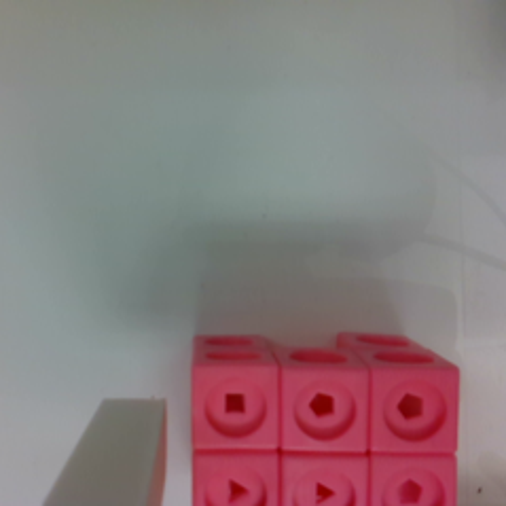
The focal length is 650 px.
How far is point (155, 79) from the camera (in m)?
0.179
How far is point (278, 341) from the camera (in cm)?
18.2
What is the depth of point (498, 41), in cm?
18.0
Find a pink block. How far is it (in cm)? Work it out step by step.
Position in the image: (322, 382)
Edge pixels: (321, 350), (321, 452)
Apparent size = 452 - 350 = 102 px
Physical size ≈ 2.4 cm
Distance from the camera = focal length × physical size / apparent size = 650 × 2.4 / 102 = 15.3 cm
